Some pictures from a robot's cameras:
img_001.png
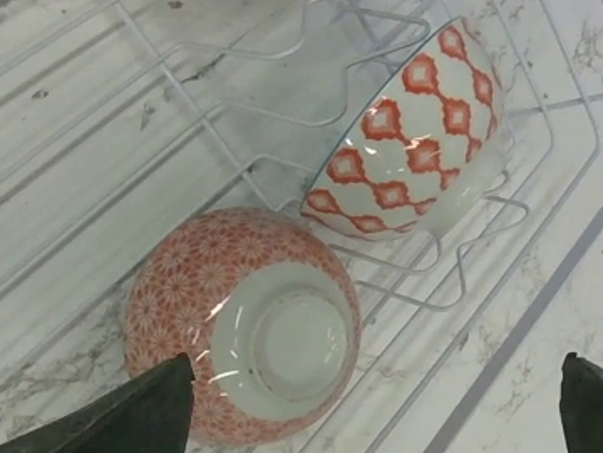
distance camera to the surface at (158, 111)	13.0 in
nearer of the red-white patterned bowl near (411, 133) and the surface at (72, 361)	the red-white patterned bowl near (411, 133)
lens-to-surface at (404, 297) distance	16.0 in
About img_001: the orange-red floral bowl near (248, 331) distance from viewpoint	10.6 in
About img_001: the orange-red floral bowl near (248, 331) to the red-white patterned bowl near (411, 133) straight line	4.0 in
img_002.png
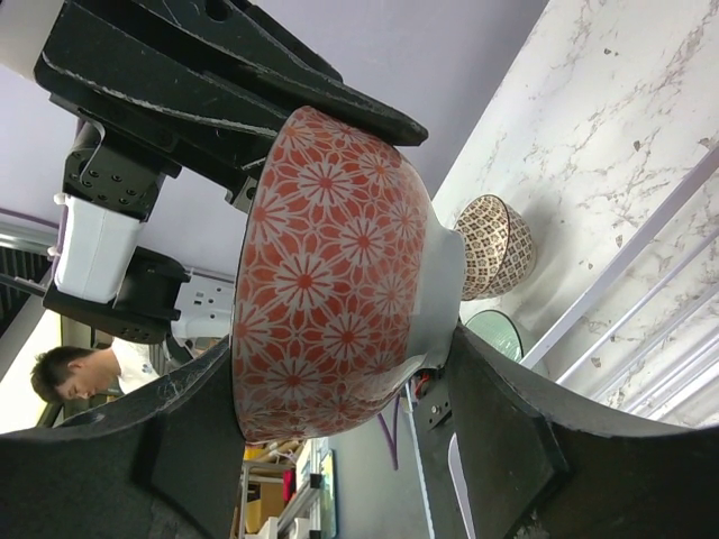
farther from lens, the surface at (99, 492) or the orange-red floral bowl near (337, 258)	the orange-red floral bowl near (337, 258)
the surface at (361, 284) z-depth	4.3 in
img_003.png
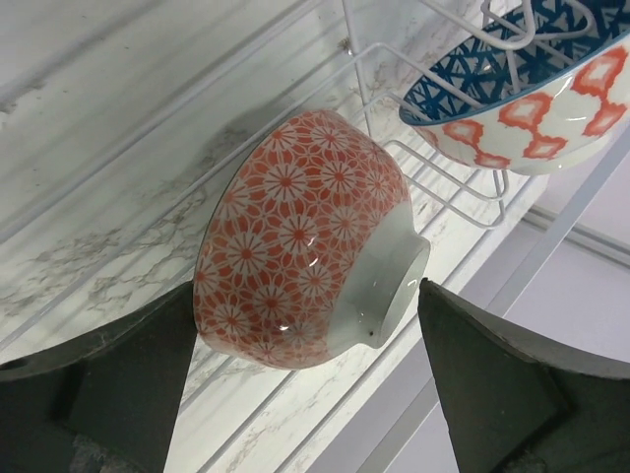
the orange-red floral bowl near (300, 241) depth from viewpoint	4.7 in
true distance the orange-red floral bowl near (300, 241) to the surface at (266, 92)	3.5 in
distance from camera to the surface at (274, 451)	15.3 in
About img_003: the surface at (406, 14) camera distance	8.4 in
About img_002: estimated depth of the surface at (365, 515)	27.1 in
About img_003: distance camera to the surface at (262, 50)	6.5 in
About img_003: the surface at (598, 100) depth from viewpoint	5.2 in
